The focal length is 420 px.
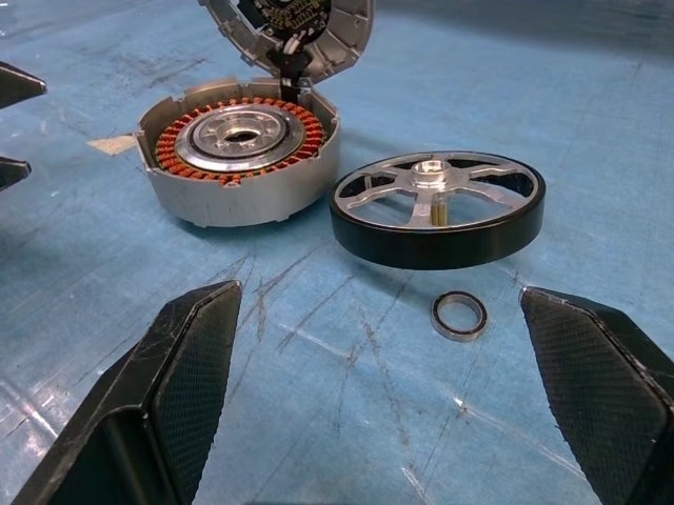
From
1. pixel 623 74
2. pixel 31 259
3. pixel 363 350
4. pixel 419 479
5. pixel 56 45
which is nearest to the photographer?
pixel 419 479

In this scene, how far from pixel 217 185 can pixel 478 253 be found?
105mm

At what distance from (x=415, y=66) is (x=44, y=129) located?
25.6cm

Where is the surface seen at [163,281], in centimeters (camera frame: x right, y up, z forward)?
(-7.0, -1.1, 17.2)

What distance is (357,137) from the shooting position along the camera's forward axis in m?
0.239

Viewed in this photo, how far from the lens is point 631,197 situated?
196mm

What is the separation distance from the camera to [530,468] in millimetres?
116

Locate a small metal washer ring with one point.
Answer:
(458,315)

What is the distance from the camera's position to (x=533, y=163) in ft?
0.709

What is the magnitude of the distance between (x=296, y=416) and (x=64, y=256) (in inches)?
5.15

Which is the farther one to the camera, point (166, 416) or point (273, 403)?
point (273, 403)

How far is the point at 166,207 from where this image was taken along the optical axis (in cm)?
19.1

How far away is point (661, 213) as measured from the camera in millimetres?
187

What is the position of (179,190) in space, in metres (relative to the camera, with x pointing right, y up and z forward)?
(-0.065, 0.027, 0.176)

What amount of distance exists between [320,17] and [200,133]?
0.256 ft

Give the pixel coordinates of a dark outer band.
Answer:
(436,240)

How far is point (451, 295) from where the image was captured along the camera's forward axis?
0.514 feet

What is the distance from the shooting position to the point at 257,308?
0.527 ft
